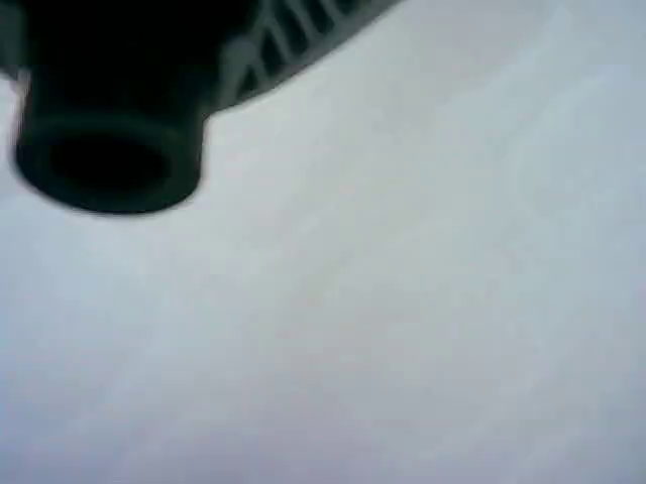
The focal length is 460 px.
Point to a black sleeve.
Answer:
(106, 167)

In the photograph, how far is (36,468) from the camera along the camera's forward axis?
0.263 m

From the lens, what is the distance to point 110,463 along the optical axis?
0.267m
